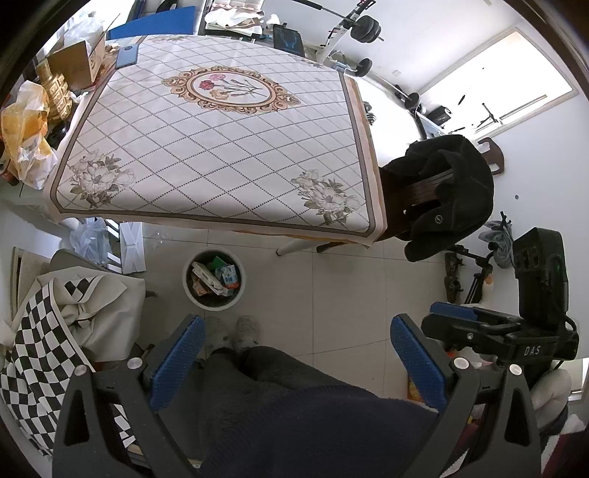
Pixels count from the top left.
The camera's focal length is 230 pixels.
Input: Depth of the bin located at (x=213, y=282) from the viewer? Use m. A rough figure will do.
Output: 0.82 m
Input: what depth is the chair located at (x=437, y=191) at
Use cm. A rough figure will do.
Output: 93 cm
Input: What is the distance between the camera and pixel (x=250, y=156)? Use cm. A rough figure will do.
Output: 49 cm
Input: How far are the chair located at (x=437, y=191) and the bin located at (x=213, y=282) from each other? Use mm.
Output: 1075 mm
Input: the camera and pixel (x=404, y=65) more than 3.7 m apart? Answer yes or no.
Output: no
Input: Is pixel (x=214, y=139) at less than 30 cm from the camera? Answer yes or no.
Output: no
